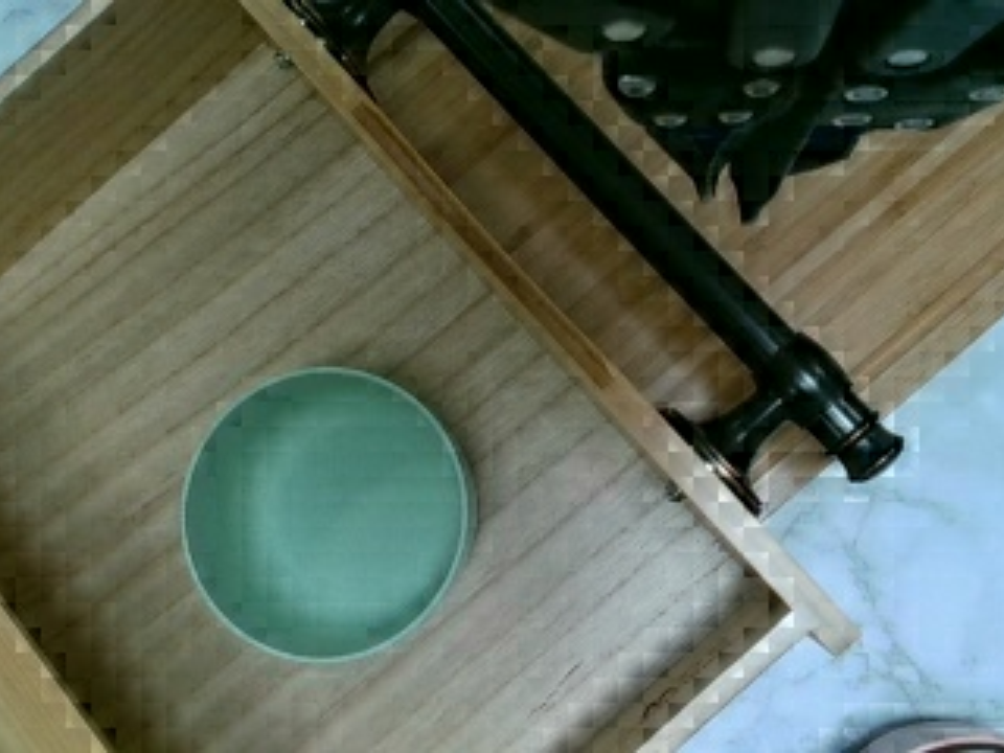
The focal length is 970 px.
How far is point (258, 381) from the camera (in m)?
0.433
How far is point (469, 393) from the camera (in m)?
0.424
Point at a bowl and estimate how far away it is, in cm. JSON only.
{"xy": [327, 512], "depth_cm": 41.7}
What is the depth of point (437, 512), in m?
0.414
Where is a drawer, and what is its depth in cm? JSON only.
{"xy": [54, 283], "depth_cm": 44.5}
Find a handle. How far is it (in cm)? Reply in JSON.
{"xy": [651, 236], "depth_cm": 36.7}
